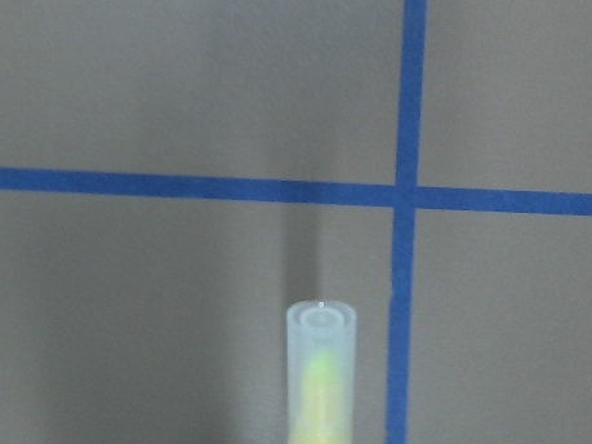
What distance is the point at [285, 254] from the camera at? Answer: 10.7 in
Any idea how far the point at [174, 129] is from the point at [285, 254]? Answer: 3.0 in
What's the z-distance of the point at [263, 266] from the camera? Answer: 10.7 in
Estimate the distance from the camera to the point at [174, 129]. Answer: 10.4 in
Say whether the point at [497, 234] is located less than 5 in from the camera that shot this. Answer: No
